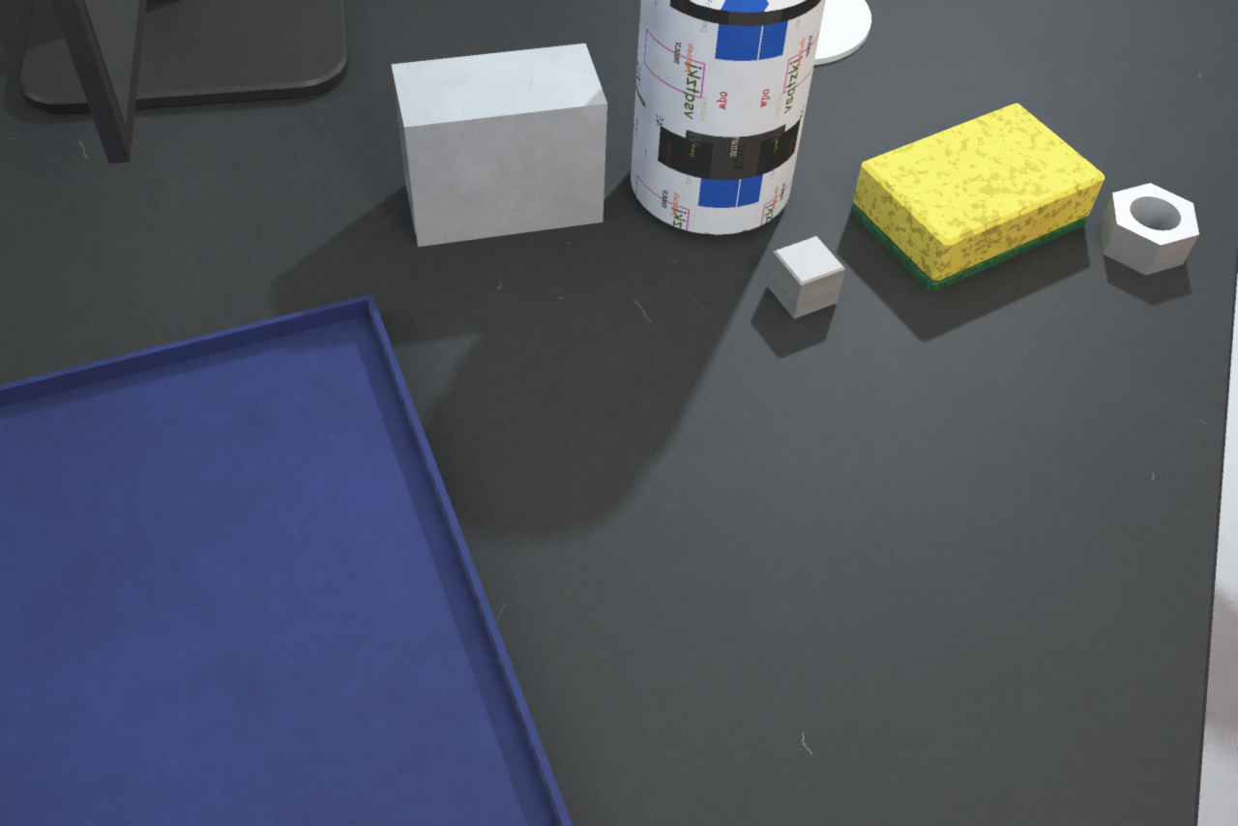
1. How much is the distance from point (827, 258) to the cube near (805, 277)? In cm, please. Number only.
1.7
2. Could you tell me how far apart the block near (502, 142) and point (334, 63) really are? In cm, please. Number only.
16.0
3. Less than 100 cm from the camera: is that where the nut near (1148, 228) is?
Yes.
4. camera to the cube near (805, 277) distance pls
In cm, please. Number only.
57.2
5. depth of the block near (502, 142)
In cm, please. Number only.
57.3
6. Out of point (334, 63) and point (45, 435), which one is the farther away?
point (334, 63)
